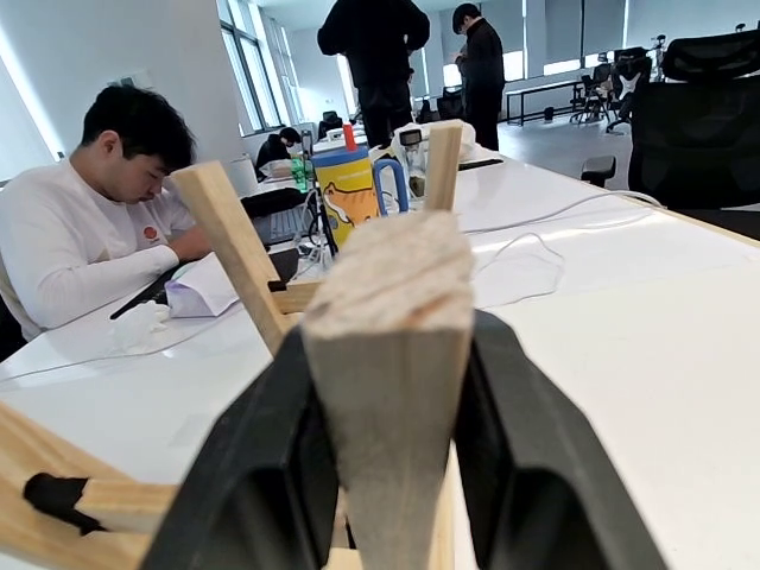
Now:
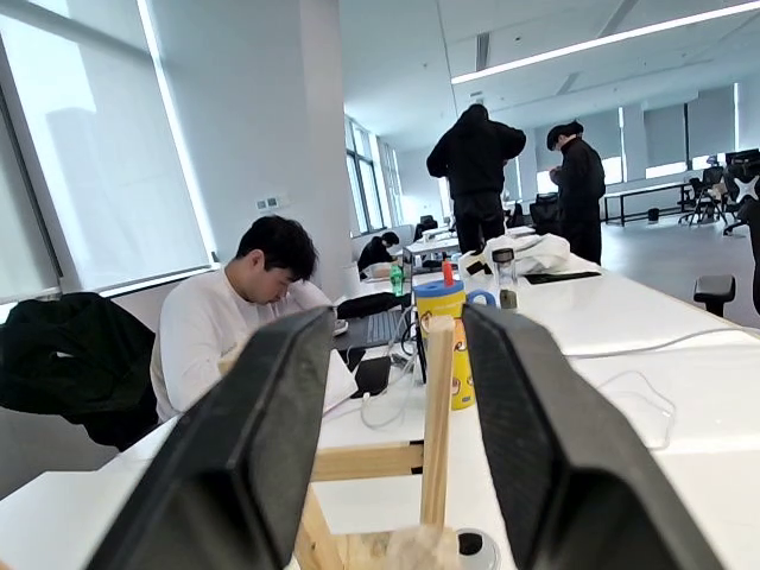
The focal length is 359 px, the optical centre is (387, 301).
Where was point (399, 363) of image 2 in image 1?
[308, 255]
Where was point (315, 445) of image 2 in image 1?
on the gripper
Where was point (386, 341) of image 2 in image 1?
[292, 235]
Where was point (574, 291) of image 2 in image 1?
[479, 177]
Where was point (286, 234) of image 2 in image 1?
[147, 109]
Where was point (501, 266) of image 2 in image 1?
[409, 150]
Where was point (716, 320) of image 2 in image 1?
[599, 190]
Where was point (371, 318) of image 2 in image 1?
[273, 216]
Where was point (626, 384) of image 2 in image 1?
[522, 247]
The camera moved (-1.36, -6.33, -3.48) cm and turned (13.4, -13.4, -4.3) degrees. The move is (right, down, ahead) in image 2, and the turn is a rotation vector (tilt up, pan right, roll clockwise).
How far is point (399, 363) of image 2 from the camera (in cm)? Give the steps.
Match in image 1: (308, 255)
Lens distortion: small
Without the rotation = (308, 255) rotated by (-13.4, 13.4, 4.3) degrees = (394, 337)
Shift in y = 337 − 363 = -26 px
Pixels from centre = 337 − 301 = 36 px
Depth = (focal length × move down − pixels from centre × move ahead) ÷ shift = (359 × (-6.33) − 36 × (-3.48)) ÷ (-26) = (-2272.47 − (-125.28)) ÷ (-26) = -2147.19 ÷ (-26) = 82.6 cm
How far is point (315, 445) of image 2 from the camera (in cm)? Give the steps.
Match in image 1: it moves with the camera, so can't triangulate
Depth ≈ 7.9 cm
